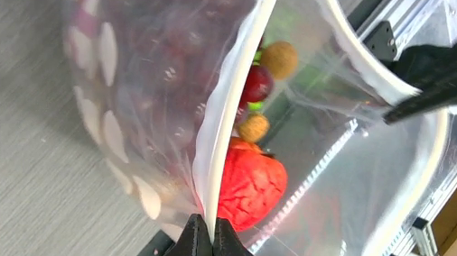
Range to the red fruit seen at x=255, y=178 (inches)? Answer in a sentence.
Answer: Seen from the camera, the red fruit seen at x=255, y=178 lies at a depth of 9.4 in.
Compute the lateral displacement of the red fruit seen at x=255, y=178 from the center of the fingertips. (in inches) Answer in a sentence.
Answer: The arm's lateral step to align the jaws with the red fruit seen at x=255, y=178 is 1.1 in to the right.
